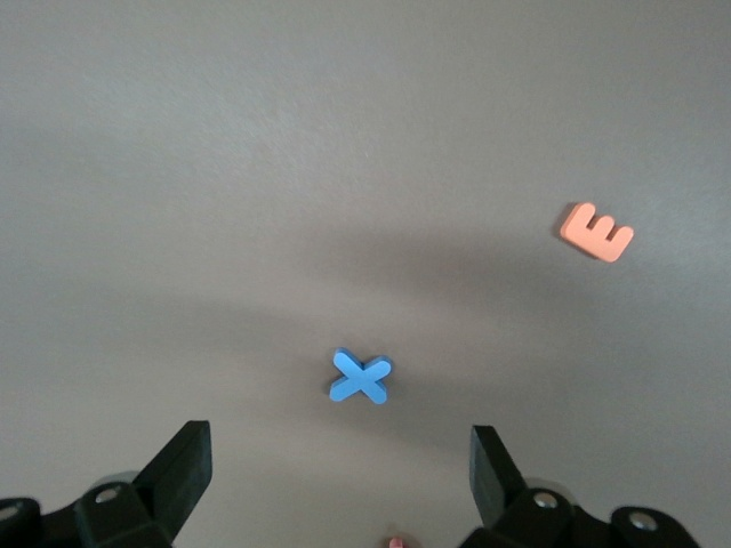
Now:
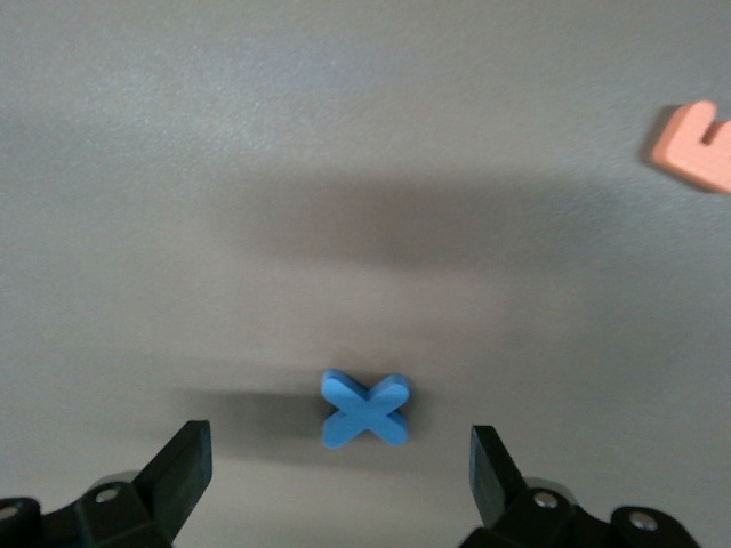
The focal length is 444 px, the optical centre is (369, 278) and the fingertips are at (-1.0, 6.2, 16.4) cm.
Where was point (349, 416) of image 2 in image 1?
[349, 380]
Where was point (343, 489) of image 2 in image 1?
[338, 432]
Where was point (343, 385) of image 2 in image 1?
[348, 358]
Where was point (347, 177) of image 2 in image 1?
[367, 224]
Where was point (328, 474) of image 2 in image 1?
[329, 420]
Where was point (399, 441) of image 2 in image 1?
[381, 400]
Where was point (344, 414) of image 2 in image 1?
[346, 379]
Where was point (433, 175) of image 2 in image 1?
[423, 229]
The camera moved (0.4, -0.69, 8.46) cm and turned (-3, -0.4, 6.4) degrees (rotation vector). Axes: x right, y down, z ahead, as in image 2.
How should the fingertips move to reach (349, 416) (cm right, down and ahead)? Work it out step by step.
In image 1: (349, 380)
Lens distortion: small
With the camera's turn undone = (349, 380) rotated by (3, 0.4, -6.4) degrees = (362, 357)
Shift in y = 357 - 416 = -59 px
Pixels from centre = 357 - 278 = 79 px
Depth = (focal length * move down - pixels from centre * move ahead) / shift = (444 * (-0.69) - 79 * 8.46) / (-59) = (-306.36 - 668.34) / (-59) = -974.7 / (-59) = 16.5 cm
Right of the camera = (x - centre x) * depth / focal length = (349 - 369) * 16.5 / 444 = -0.7 cm
Down from the camera = (y - centre y) * depth / focal length = (416 - 278) * 16.5 / 444 = 5.1 cm
Offset = (right, down, depth) - fingertips = (-0.7, 5.1, 16.5) - (-1.0, 6.2, 16.4) = (0.3, -1.1, 0.1) cm
Is that point where the fingertips would close? maybe
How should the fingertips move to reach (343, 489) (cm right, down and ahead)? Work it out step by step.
In image 1: (338, 432)
Lens distortion: small
With the camera's turn undone = (338, 432) rotated by (3, 0.4, -6.4) degrees = (357, 409)
Shift in y = 409 - 489 = -80 px
Pixels from centre = 409 - 278 = 131 px
Depth = (focal length * move down - pixels from centre * move ahead) / shift = (444 * (-0.69) - 131 * 8.46) / (-80) = (-306.36 - 1108.26) / (-80) = -1414.62 / (-80) = 17.7 cm
Right of the camera = (x - centre x) * depth / focal length = (343 - 369) * 17.7 / 444 = -1.0 cm
Down from the camera = (y - centre y) * depth / focal length = (489 - 278) * 17.7 / 444 = 8.4 cm
Offset = (right, down, depth) - fingertips = (-1.0, 8.4, 17.7) - (-1.0, 6.2, 16.4) = (0.0, 2.2, 1.3) cm
Is that point where the fingertips would close? no
